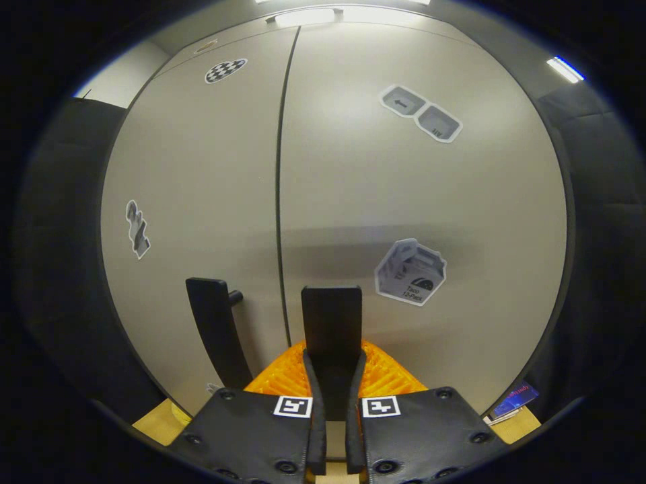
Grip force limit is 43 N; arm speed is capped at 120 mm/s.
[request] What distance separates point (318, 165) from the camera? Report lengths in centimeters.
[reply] 12.7 cm
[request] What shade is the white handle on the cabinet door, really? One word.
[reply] Black
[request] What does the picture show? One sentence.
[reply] A fisheye view past a black gripper shows a pale two-door cabinet with a dark handle and several stickers on its doors.
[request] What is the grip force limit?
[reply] 43 N
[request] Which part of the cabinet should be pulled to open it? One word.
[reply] Handle
